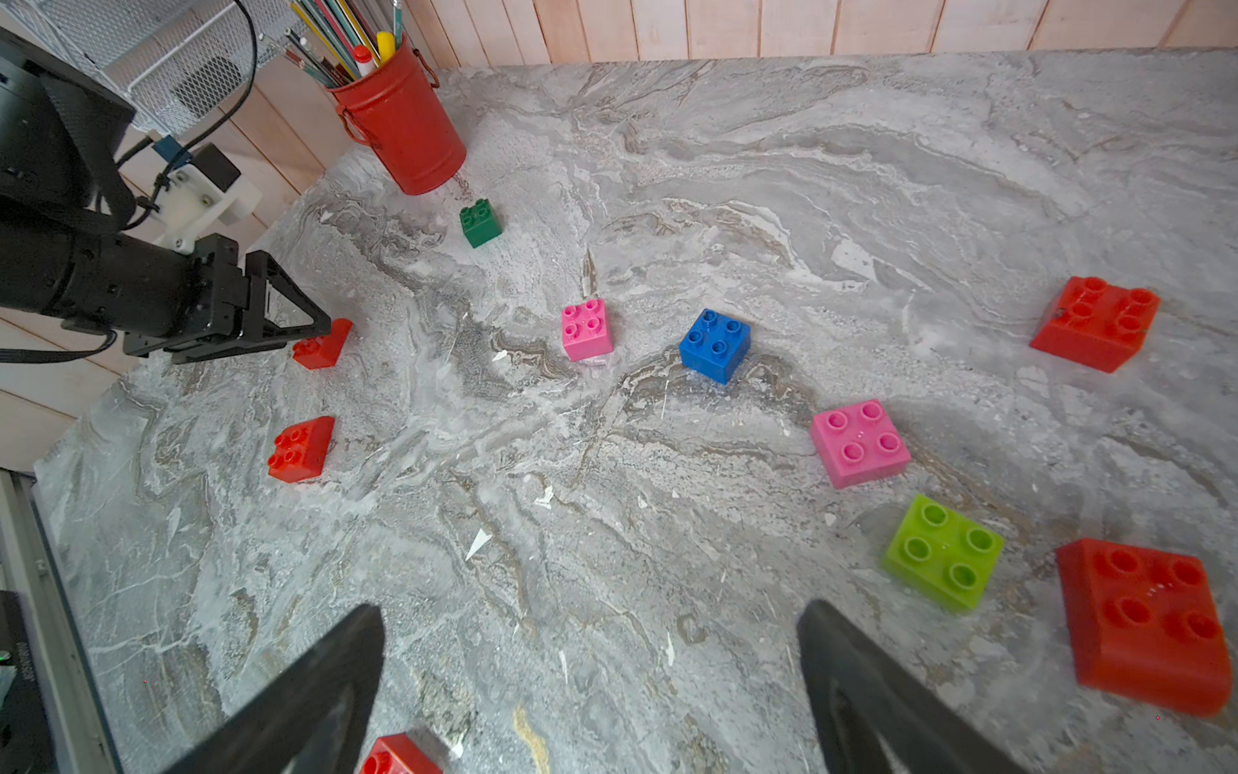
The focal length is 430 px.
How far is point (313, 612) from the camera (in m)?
0.285
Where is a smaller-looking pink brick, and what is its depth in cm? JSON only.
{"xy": [857, 442], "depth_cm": 21.3}
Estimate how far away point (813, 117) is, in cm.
36.8
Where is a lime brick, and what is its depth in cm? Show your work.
Pixel: (943, 552)
Edges: (924, 593), (964, 517)
Size in pixels = √((964 - 924)² + (593 - 517)²) = 86 px
Real size ≈ 3.5 cm
Depth = focal length × real size / size in pixels = 430 × 3.5 / 86 = 17.5 cm
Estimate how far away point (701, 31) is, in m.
0.450
